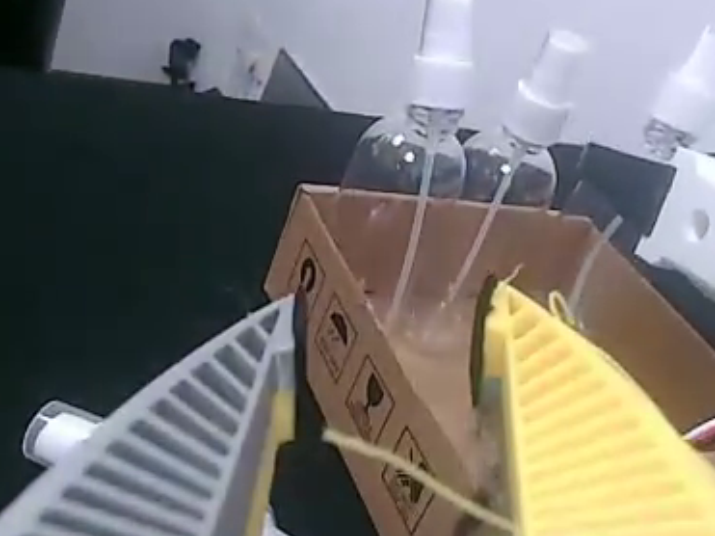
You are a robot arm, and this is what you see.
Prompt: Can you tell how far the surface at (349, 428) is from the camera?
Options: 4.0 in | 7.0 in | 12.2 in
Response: 12.2 in

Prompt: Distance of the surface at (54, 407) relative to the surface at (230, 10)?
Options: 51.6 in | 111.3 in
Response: 51.6 in

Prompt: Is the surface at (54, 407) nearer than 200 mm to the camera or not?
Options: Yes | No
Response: No

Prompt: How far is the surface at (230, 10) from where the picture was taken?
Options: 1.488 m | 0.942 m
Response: 1.488 m

